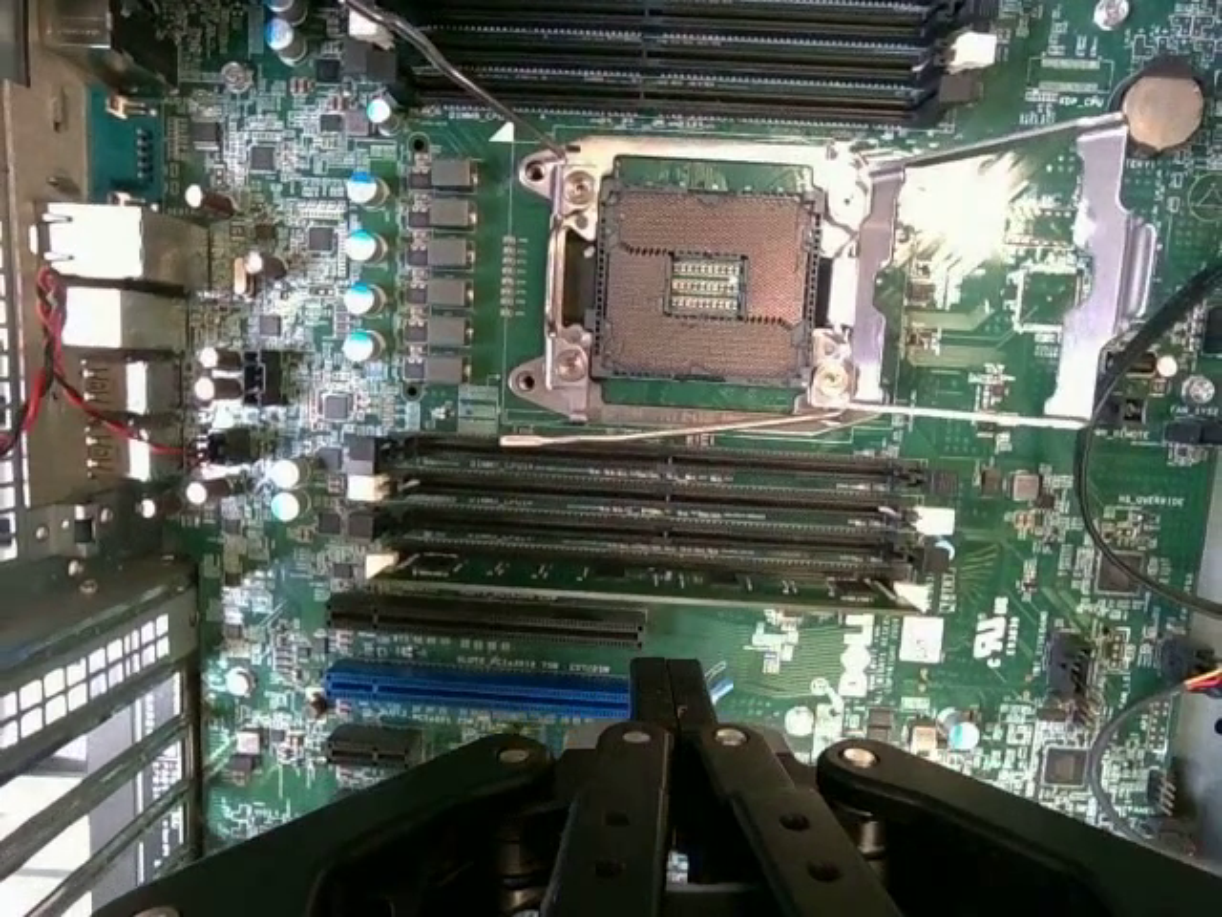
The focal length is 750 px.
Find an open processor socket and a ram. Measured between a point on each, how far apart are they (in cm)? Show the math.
Open processor socket: pixel (695, 287), depth ≈ 20.2 cm
Ram: pixel (650, 556), depth ≈ 21.0 cm
Gap in the image plane ≈ 7.4 cm
Depth gap = 21.0 − 20.2 = 0.8 cm
Straight-line distance = √(gap in the image plane² + depth gap²) = √(7.4² + 0.8²) = 7.4 cm
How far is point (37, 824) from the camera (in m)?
0.17
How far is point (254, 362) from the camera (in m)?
0.20
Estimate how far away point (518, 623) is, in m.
0.21
